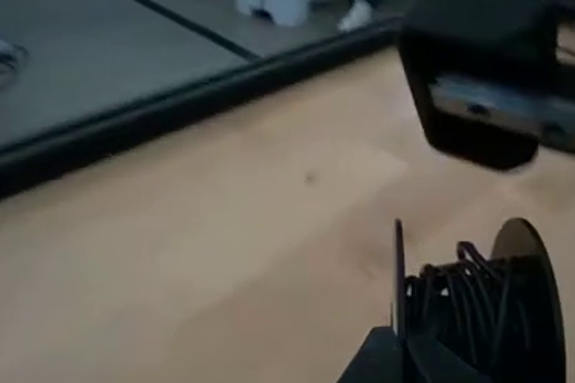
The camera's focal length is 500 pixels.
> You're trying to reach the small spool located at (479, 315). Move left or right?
Right for the small spool located at (479, 315).
